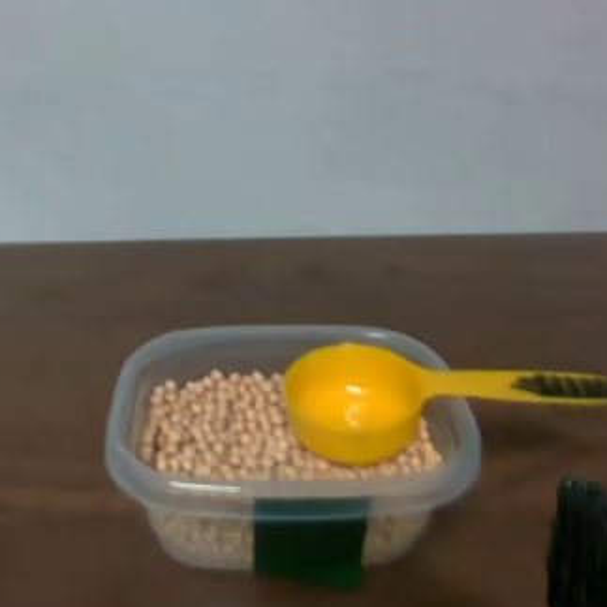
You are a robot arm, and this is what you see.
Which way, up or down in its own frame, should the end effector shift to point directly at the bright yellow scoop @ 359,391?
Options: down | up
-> down
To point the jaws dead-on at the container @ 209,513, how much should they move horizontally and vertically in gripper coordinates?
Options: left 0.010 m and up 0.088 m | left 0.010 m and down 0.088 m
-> left 0.010 m and down 0.088 m
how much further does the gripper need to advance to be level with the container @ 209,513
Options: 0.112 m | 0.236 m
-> 0.112 m
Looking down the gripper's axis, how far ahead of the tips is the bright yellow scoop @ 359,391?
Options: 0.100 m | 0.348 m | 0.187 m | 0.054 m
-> 0.187 m
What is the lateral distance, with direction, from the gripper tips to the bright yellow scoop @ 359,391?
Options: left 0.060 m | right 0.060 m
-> right 0.060 m
